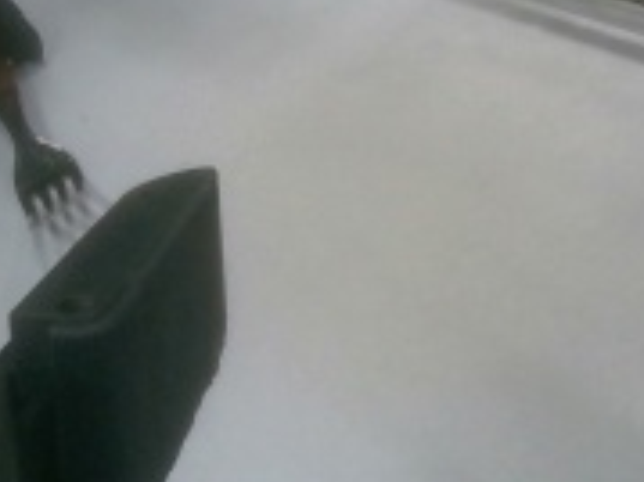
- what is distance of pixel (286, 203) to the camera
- Depth: 255 mm.
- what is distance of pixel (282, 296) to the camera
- Depth: 231 mm.
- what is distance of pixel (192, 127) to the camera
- Depth: 295 mm.
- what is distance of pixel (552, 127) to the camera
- Depth: 238 mm.
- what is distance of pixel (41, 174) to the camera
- Depth: 301 mm.
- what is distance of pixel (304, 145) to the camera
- Depth: 270 mm.
